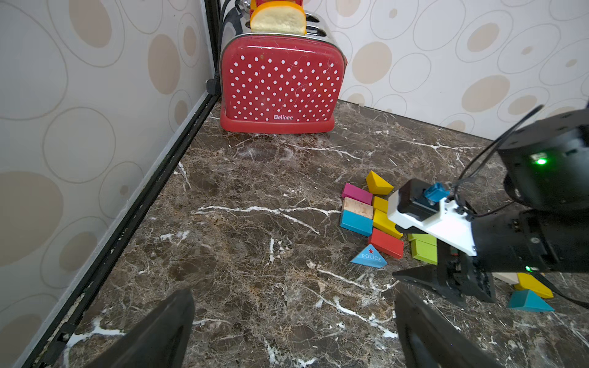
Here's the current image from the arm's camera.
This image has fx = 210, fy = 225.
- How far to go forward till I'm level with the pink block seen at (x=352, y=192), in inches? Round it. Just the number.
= 12
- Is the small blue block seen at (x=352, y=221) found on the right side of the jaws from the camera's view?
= Yes
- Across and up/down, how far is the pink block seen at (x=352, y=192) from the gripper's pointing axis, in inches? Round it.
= 5 right and 5 down
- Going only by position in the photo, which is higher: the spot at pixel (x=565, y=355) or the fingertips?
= The fingertips
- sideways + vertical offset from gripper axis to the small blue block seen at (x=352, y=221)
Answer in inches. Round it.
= 5 right and 6 down
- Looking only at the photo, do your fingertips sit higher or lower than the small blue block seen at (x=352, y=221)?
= Lower
